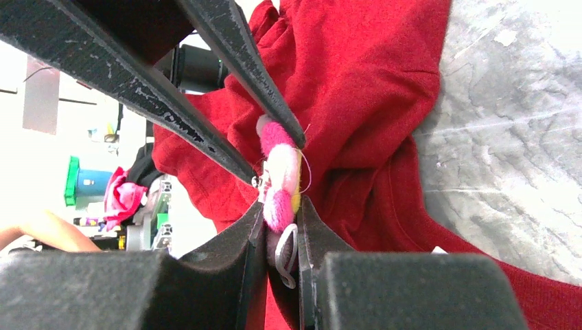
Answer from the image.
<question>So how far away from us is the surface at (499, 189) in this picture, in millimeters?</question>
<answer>about 121mm</answer>
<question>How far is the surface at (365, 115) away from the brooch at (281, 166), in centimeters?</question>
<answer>about 6.5cm</answer>
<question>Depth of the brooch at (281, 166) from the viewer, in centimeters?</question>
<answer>about 10.3cm</answer>
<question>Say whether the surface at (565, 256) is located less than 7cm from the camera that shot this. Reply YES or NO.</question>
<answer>NO</answer>
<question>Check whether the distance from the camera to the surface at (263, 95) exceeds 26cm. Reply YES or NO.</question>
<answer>NO</answer>
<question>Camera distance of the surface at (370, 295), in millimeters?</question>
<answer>about 30mm</answer>
